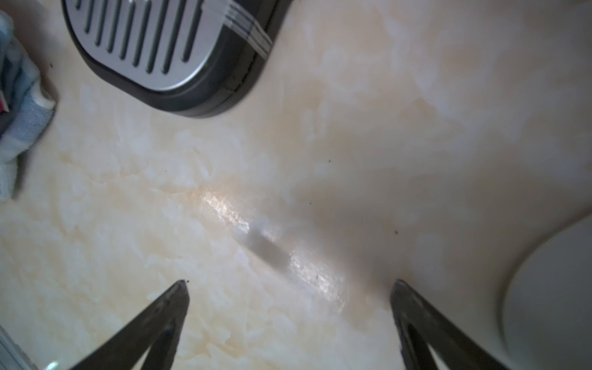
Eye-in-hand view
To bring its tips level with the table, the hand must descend 2 centimetres.
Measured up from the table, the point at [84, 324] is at 0 centimetres.
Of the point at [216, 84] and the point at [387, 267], the point at [216, 84] is higher.
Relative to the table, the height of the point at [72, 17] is 2 centimetres.
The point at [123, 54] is 2 centimetres above the table.
